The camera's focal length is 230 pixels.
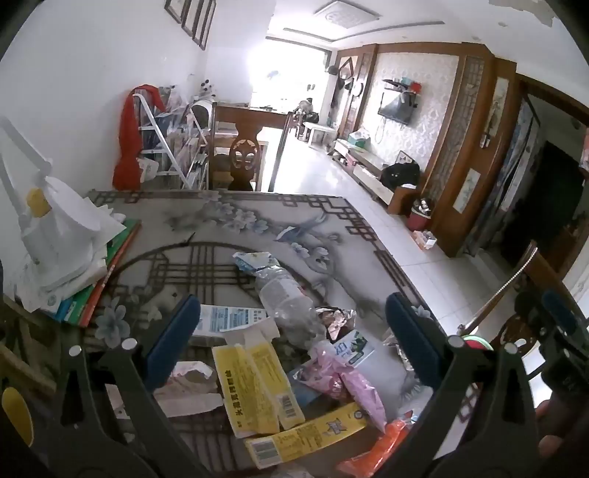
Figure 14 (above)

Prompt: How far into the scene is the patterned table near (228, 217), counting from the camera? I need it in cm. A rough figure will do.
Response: 55 cm

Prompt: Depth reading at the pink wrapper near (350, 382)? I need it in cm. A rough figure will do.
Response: 21 cm

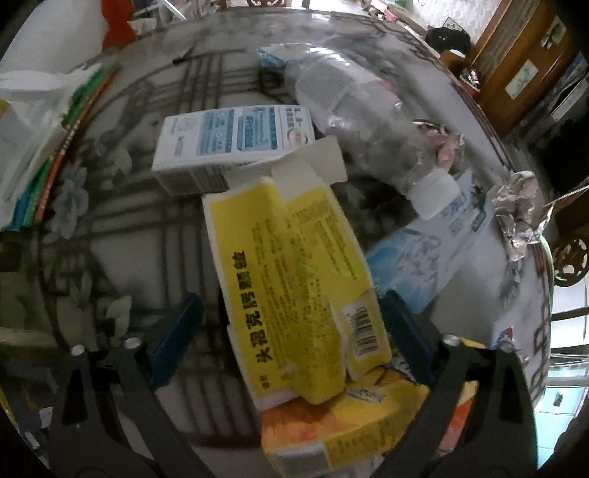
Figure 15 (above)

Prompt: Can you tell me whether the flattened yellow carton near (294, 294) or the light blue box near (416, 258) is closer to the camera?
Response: the flattened yellow carton

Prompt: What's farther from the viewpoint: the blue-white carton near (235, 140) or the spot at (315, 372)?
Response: the blue-white carton near (235, 140)

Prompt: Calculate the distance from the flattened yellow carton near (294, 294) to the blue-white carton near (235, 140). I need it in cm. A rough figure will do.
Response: 10 cm

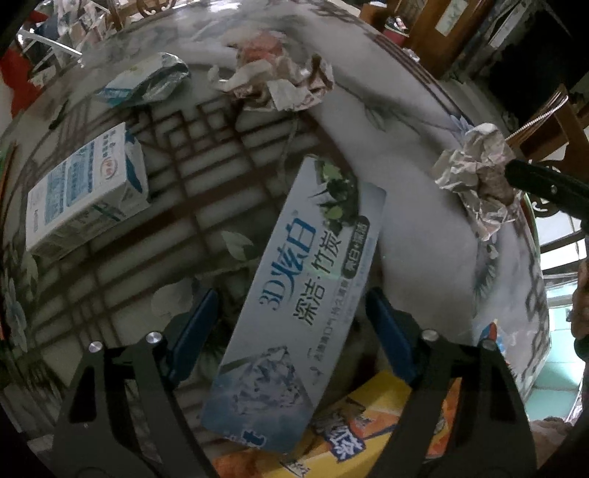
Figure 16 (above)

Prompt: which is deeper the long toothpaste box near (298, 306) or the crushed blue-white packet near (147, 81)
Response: the crushed blue-white packet

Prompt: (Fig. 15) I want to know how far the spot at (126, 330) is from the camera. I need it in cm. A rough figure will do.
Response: 12 cm

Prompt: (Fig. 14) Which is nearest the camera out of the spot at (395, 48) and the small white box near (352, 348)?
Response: the small white box near (352, 348)

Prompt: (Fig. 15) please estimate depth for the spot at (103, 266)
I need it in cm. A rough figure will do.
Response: 13 cm

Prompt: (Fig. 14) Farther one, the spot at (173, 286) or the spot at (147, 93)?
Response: the spot at (147, 93)

